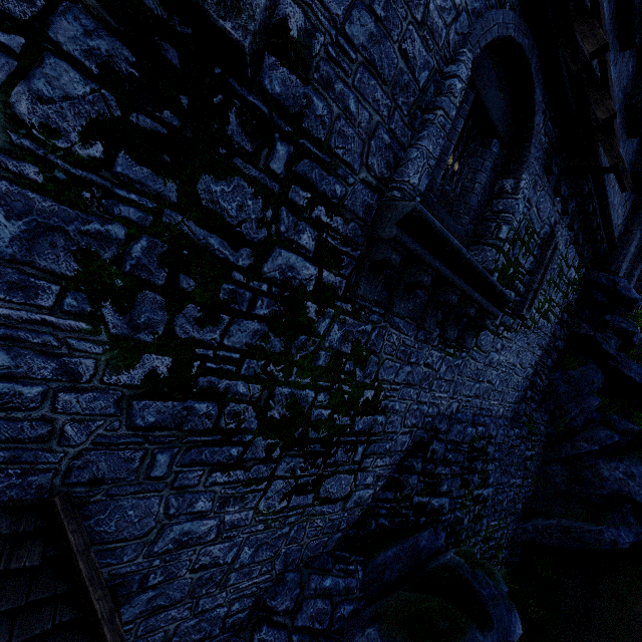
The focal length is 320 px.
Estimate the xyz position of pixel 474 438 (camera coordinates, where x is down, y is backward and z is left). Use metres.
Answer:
(3.16, -8.60, -4.13)

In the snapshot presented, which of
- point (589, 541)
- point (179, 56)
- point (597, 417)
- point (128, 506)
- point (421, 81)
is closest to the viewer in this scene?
point (179, 56)

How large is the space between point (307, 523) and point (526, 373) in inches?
356

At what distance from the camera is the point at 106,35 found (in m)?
2.29

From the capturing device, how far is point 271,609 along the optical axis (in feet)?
17.3

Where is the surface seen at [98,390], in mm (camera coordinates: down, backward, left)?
(633, -2916, 2018)

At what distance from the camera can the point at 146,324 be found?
9.87 ft

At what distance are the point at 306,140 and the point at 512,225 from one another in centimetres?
517

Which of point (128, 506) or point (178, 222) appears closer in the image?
point (178, 222)

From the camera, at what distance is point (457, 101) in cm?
452

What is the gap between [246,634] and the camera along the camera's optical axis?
517 centimetres

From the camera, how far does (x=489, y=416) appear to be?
9.67 m

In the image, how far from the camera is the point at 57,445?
2840 millimetres

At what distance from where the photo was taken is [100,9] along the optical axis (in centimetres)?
224

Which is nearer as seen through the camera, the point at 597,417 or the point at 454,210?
the point at 454,210

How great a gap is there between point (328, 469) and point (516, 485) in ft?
33.1

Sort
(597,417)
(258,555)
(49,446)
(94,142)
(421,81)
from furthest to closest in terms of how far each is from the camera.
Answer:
(597,417) > (258,555) > (421,81) > (49,446) > (94,142)

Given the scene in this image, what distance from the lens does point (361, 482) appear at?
621 centimetres

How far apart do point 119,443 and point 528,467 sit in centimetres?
1411

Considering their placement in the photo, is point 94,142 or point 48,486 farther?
point 48,486

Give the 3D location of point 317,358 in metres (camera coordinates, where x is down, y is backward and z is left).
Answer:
(0.53, -4.52, 0.05)

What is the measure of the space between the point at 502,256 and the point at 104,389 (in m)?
7.21

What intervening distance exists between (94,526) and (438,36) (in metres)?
7.03
